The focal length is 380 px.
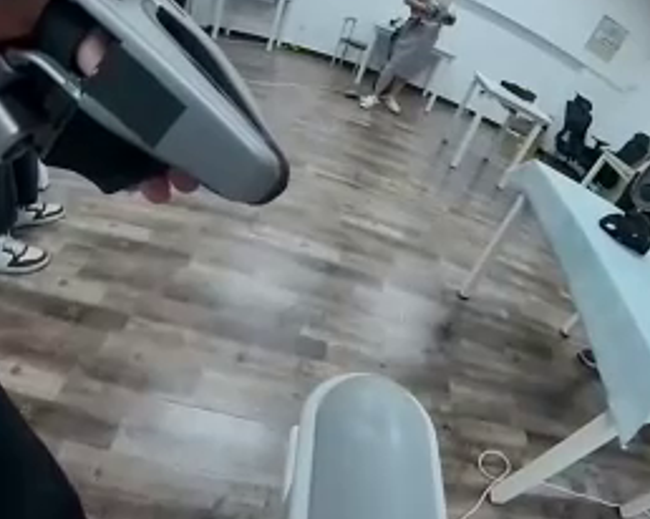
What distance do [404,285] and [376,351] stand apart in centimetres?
48.4

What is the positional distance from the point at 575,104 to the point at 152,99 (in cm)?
586.5

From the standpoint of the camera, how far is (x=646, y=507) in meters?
0.961

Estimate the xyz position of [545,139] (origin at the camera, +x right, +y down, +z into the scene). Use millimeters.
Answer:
(3073, -1920, 5217)

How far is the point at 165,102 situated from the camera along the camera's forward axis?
0.437ft

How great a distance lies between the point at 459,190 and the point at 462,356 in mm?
1855

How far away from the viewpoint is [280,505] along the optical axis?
898 millimetres

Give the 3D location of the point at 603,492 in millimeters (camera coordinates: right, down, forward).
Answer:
(1183, 906, 1128)

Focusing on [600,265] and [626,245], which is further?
[626,245]

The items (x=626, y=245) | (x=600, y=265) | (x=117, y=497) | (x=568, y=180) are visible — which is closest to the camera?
(x=117, y=497)

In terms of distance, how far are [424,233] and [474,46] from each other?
13.315 feet

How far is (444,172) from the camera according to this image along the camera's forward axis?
3.236m

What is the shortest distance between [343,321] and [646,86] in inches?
219.56

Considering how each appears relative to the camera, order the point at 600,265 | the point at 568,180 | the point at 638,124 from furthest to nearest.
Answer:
the point at 638,124 → the point at 568,180 → the point at 600,265

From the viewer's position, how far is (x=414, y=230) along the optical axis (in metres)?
2.292

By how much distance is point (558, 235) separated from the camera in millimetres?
1184

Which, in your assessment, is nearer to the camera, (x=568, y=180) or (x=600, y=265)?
(x=600, y=265)

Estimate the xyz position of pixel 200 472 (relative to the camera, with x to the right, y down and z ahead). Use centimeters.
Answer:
(-36.7, 56.0, 92.9)

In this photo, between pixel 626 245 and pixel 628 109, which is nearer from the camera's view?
pixel 626 245

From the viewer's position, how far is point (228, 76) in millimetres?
173

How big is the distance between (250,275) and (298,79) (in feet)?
10.795

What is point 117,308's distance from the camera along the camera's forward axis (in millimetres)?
1315

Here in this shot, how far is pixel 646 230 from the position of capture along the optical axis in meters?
1.072
